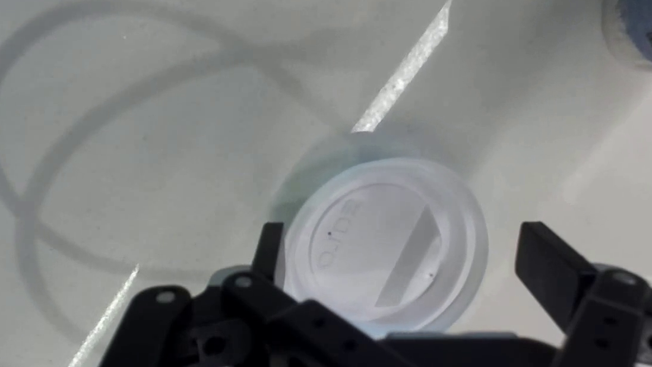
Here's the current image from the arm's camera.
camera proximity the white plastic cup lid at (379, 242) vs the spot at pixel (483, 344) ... the spot at pixel (483, 344)
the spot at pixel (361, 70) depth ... 17 cm
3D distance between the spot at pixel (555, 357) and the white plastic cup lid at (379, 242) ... 12 cm
